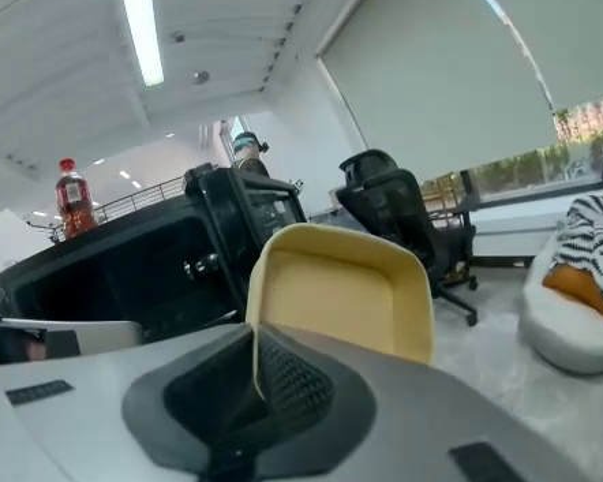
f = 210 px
Give me the difference in range between the surface at x=382, y=123 and the surface at x=168, y=219, the first being farther.
=> 1.68 m
More than 3.7 m between the camera and the surface at x=329, y=169?
=> no
Estimate depth: the surface at x=130, y=64.
=> 1.09 m
